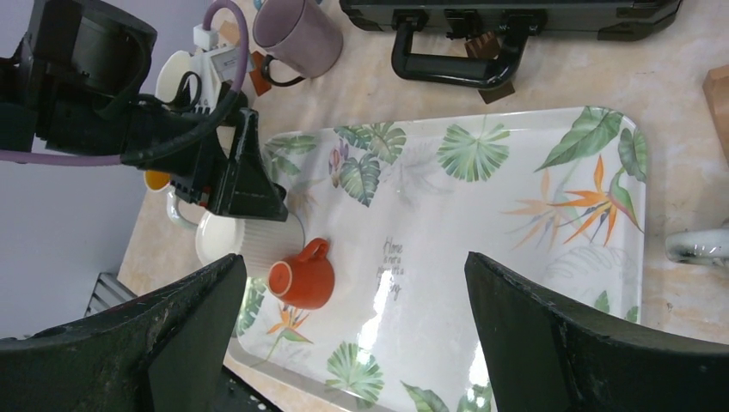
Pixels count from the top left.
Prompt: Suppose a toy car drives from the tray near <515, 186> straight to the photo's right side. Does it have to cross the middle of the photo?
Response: no

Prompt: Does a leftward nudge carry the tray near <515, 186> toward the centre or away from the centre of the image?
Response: toward the centre

